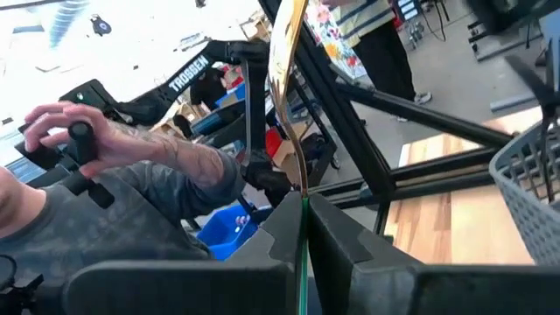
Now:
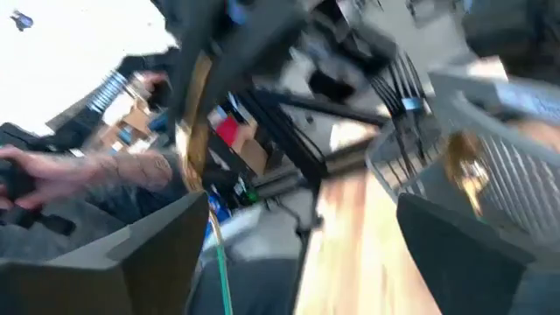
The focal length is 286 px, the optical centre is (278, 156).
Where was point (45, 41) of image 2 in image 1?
[114, 43]
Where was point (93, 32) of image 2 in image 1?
[156, 39]
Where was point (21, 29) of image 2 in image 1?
[100, 33]
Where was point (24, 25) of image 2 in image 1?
[103, 30]
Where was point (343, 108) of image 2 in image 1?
[437, 118]
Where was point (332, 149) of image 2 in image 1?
[404, 167]
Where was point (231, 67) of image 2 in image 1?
moved
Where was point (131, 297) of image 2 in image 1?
on the gripper
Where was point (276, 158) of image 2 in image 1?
[314, 179]
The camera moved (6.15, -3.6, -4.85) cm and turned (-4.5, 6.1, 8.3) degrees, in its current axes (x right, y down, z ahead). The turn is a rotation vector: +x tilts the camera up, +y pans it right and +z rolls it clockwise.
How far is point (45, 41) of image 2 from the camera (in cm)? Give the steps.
Match in image 1: (114, 43)
Lens distortion: small
With the camera's turn undone = (114, 43) rotated by (4.5, -6.1, -8.3) degrees = (46, 37)
Disparity in y = 37 - 41 = -4 px, too small to triangulate
Estimated depth ≈ 352.9 cm
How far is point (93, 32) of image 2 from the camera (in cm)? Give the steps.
Match in image 1: (156, 39)
Lens distortion: small
With the camera's turn undone = (156, 39) rotated by (4.5, -6.1, -8.3) degrees = (94, 27)
Disparity in y = 27 - 32 = -5 px, too small to triangulate
Estimated depth ≈ 374.2 cm
